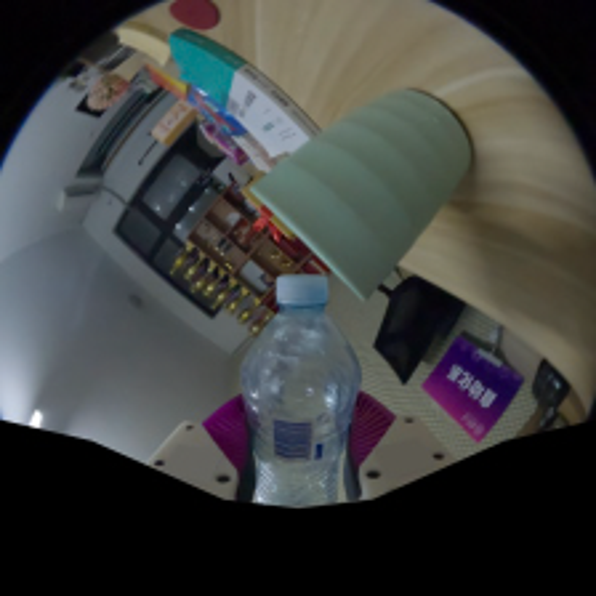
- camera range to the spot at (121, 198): 2.59 meters
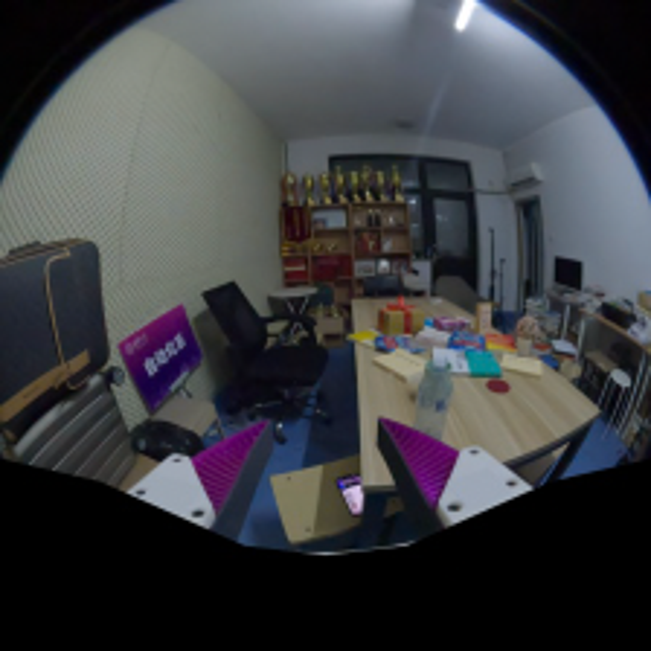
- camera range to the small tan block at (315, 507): 0.62 meters
